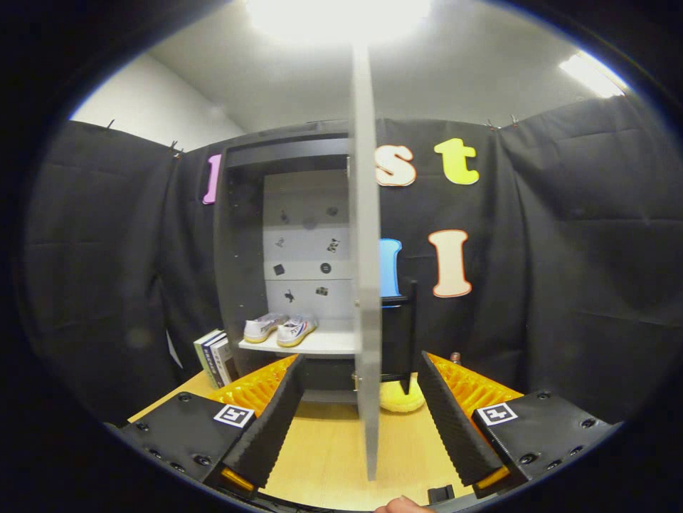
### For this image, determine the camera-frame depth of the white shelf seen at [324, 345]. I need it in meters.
0.574 m

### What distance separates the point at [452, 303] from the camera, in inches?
32.2 in

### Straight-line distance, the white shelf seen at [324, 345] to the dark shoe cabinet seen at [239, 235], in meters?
0.434 m

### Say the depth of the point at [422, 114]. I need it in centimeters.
101.1 cm

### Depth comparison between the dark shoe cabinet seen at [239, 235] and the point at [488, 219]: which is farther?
The point at [488, 219]

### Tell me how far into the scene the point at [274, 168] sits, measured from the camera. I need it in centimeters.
65.9 cm

